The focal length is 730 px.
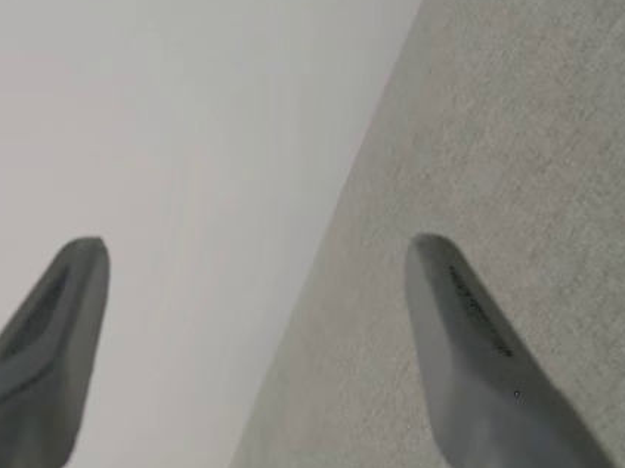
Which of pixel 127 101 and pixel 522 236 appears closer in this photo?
pixel 522 236

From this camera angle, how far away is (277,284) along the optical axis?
2.421ft

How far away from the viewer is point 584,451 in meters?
0.080

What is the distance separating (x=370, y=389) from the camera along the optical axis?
15.56 inches

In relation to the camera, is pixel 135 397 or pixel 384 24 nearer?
pixel 384 24

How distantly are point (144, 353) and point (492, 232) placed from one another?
0.560 m

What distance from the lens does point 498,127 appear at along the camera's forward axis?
0.995ft

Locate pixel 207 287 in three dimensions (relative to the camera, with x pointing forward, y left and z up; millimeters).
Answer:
(733, 106, -52)

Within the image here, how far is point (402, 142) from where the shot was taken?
412 mm

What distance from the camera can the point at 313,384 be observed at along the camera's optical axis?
502 millimetres

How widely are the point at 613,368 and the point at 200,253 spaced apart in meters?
0.519

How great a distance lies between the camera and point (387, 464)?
359mm

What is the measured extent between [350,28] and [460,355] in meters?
0.526

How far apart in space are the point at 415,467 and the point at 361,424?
3.01 inches

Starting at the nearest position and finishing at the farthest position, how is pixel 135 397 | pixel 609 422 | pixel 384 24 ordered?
pixel 609 422
pixel 384 24
pixel 135 397

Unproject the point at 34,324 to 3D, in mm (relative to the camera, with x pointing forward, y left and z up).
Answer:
(88, 34, -11)

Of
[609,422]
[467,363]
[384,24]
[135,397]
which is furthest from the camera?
[135,397]

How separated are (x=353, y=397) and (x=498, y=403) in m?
0.342

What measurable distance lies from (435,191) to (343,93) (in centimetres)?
28.0

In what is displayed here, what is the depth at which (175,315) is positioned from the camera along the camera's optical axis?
0.751 metres

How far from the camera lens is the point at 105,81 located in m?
0.590

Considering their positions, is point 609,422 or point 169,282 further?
point 169,282

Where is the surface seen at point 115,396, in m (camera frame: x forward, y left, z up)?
(0.812, 0.216, -0.177)
